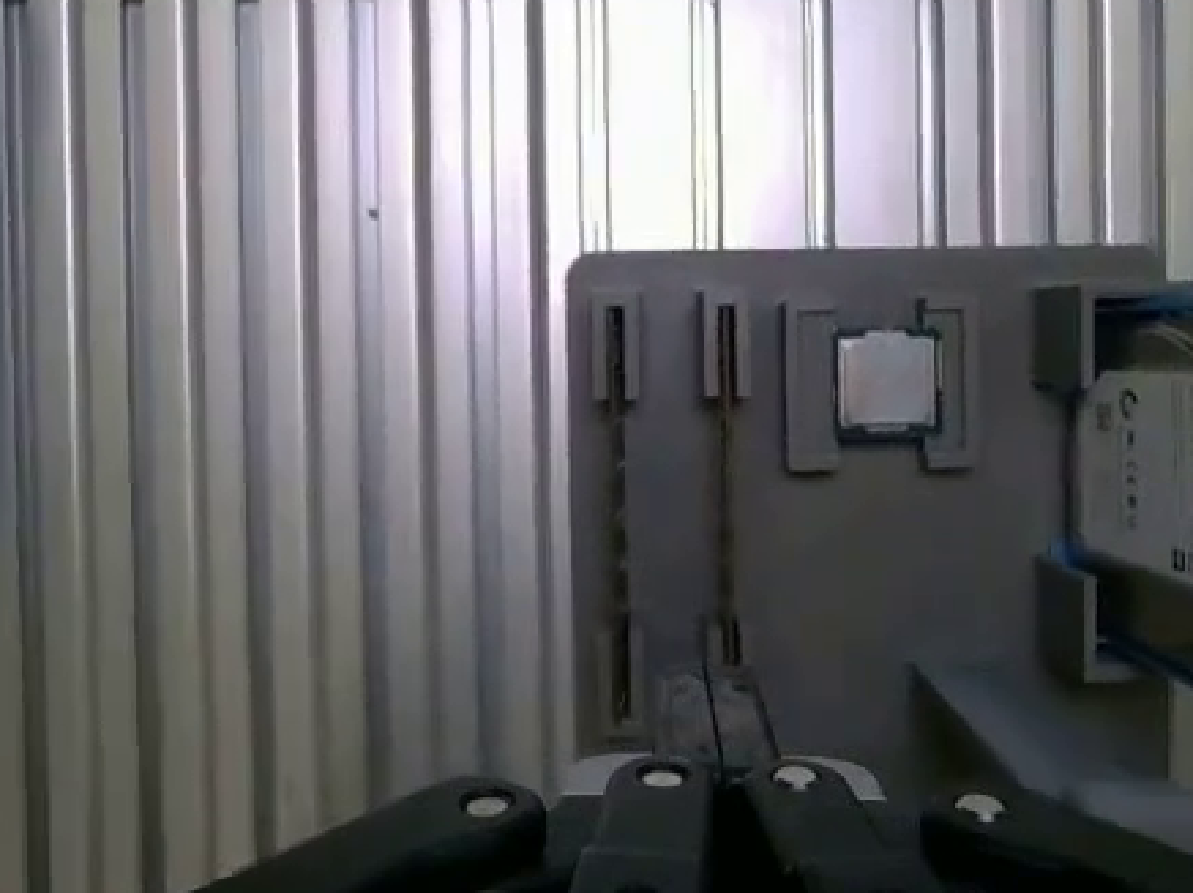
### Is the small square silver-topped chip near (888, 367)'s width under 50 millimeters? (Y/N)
Y.

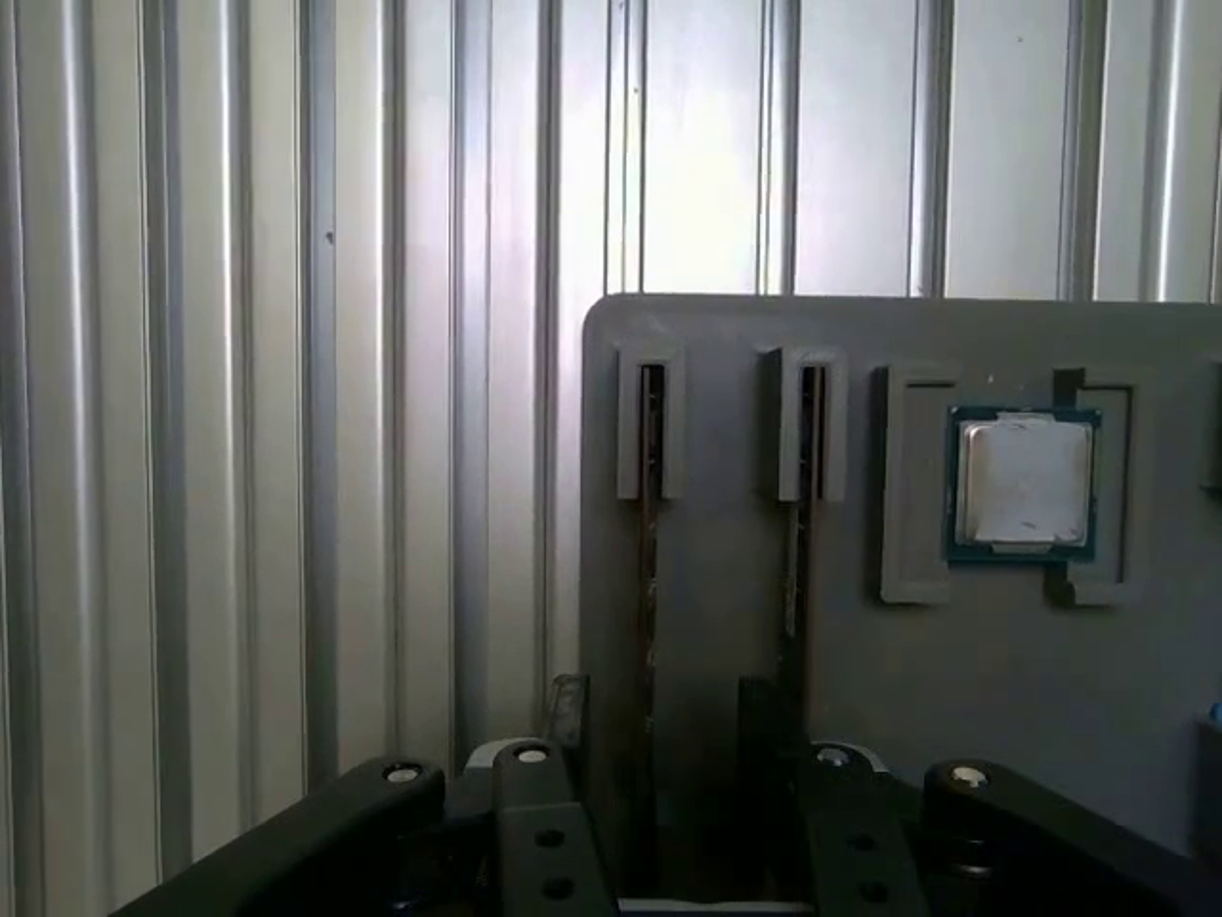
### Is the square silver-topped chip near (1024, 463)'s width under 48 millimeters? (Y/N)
Y.

